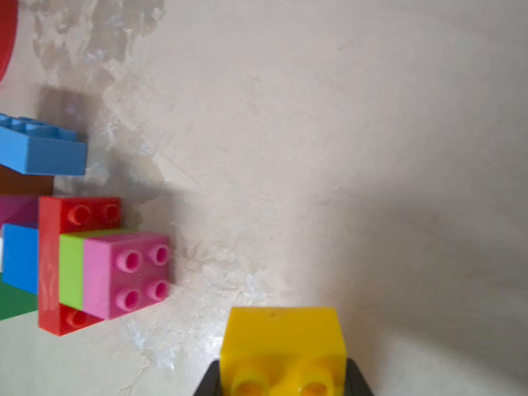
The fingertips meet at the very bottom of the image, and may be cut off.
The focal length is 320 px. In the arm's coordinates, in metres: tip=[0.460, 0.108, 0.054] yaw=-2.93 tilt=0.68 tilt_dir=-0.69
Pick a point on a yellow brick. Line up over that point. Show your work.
Yellow brick: at (282, 352)
Where the gripper would land: (286, 383)
Offset right in the picture ~ 0.007 m
Offset up in the picture ~ 0.016 m
Picture right, in the arm's axes = (cos(yaw), sin(yaw)) = (cos(-2.93), sin(-2.93)) = (-0.978, -0.210)
Picture up, in the arm's axes = (-sin(yaw), cos(yaw)) = (0.210, -0.978)
Move = offset right * picture right + offset up * picture up = 0.007 * (-0.978, -0.210) + 0.016 * (0.210, -0.978) = (-0.003, -0.017) m
Goal = tip + move = (0.460, 0.108) + (-0.003, -0.017) = (0.457, 0.091) m
Length of the move = sqrt((-0.003)**2 + (-0.017)**2) = 0.017 m
Lined up already (within 0.02 m)? 0.017 < 0.02, so yes
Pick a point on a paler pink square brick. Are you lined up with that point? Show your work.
Paler pink square brick: at (126, 261)
Where the gripper would land: (286, 383)
Offset right in the picture ~ -0.087 m
Offset up in the picture ~ 0.027 m
Picture right, in the arm's axes = (cos(yaw), sin(yaw)) = (cos(-2.93), sin(-2.93)) = (-0.978, -0.210)
Picture up, in the arm's axes = (-sin(yaw), cos(yaw)) = (0.210, -0.978)
Move = offset right * picture right + offset up * picture up = -0.087 * (-0.978, -0.210) + 0.027 * (0.210, -0.978) = (0.091, -0.008) m
Goal = tip + move = (0.460, 0.108) + (0.091, -0.008) = (0.551, 0.100) m
Length of the move = sqrt(0.091**2 + (-0.008)**2) = 0.091 m
Lined up (within 0.02 m)? 0.091 >= 0.02, so no
